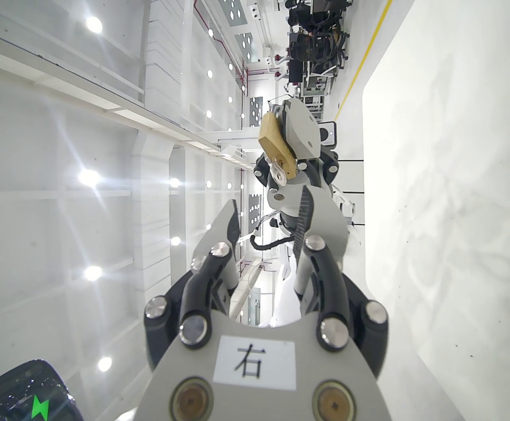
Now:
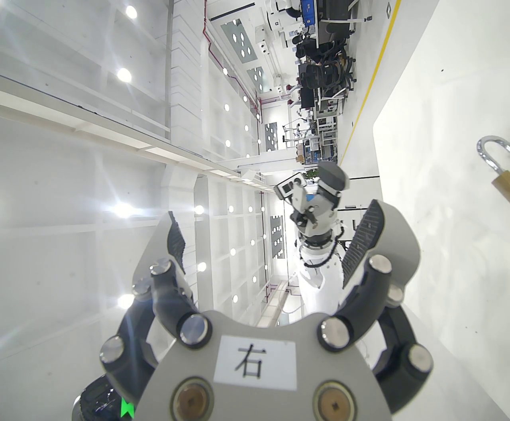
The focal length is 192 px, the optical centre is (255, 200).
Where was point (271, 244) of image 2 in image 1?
[248, 222]
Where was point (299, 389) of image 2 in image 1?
on the gripper
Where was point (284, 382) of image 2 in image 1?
on the gripper
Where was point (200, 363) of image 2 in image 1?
on the gripper
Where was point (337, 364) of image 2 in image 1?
on the gripper
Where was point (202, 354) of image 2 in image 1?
on the gripper
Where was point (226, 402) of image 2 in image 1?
on the gripper
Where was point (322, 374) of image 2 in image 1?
on the gripper
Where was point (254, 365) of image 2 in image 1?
on the gripper
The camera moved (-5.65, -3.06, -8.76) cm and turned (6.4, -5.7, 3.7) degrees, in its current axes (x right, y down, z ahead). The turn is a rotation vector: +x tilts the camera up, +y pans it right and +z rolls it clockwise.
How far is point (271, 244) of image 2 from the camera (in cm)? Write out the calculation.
Match in image 1: (248, 222)
Lens distortion: small
With the camera's turn undone = (248, 222) rotated by (-6.4, 5.7, -3.7) degrees = (269, 244)
Shift in x = 269 − 271 = -2 px, too small to triangulate
Depth ≈ 826.0 cm
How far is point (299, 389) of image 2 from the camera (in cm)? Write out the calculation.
Match in image 1: it moves with the camera, so can't triangulate
Depth ≈ 5.6 cm
